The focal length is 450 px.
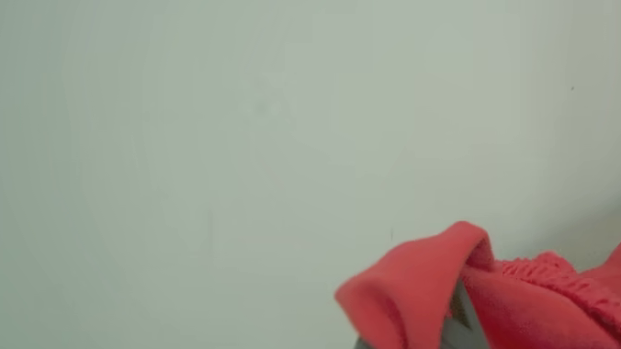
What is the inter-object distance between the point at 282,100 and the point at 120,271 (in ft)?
0.855

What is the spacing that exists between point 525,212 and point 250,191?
51.7cm

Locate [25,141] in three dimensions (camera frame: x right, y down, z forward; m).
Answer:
(-0.255, -0.027, 0.473)

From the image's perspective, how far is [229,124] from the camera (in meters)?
0.542

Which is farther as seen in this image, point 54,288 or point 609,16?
point 609,16

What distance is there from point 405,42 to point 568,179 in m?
0.468

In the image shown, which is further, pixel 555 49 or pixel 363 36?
pixel 555 49

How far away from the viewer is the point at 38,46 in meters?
0.465

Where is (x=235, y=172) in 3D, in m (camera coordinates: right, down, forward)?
(-0.082, -0.001, 0.553)

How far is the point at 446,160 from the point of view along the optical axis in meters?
0.675

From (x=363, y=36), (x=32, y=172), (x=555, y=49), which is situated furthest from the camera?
(x=555, y=49)

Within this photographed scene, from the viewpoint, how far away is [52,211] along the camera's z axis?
49.1 centimetres

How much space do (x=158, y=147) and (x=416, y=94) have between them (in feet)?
1.102

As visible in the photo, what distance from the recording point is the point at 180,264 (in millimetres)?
546

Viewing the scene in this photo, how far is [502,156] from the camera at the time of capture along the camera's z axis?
0.725m

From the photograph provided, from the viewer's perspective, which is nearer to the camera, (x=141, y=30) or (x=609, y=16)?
(x=141, y=30)

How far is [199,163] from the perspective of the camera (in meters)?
0.536

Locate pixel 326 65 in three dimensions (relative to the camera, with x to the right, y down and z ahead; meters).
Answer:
(0.024, -0.131, 0.573)

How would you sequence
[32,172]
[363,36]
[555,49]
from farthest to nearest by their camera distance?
[555,49] → [363,36] → [32,172]

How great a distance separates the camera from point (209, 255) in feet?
1.829

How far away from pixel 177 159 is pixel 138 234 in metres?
0.092

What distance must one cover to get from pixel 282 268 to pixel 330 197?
113 millimetres

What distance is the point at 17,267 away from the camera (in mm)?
485
